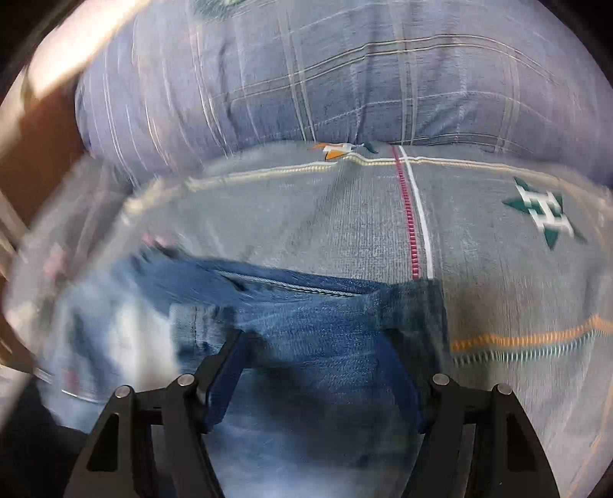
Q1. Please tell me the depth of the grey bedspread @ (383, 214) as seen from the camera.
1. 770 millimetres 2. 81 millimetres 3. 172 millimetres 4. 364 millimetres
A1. 3

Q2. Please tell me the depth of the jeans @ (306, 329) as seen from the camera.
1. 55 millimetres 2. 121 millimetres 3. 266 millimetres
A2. 2

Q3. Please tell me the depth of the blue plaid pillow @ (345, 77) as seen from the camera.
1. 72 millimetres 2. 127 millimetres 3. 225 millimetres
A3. 3

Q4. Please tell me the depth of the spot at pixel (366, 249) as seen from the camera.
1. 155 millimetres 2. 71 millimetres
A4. 1

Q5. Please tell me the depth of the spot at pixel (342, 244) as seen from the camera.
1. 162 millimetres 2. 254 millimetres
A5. 1

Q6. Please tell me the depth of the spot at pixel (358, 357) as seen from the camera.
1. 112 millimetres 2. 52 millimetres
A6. 1

